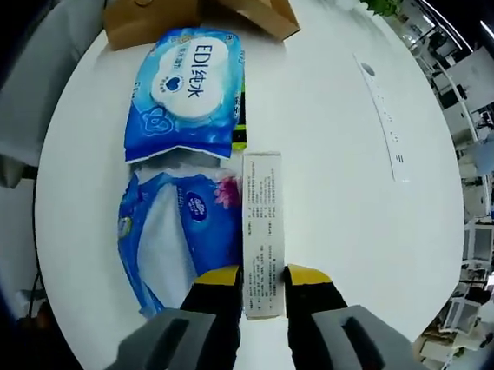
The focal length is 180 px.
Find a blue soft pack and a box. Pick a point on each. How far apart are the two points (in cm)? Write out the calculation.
Blue soft pack: at (180, 214), depth ≈ 10.9 cm
Box: at (263, 206), depth ≈ 11.8 cm
Offset in the image plane ≈ 5.4 cm
Depth offset = 11.8 - 10.9 = 0.9 cm
Distance = √(offset in the image plane² + depth offset²) = √(5.4² + 0.9²) = 5.5 cm
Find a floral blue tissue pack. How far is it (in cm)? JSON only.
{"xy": [186, 100], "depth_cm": 14.2}
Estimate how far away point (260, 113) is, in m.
0.20
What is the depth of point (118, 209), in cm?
14.4
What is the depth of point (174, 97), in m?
0.14
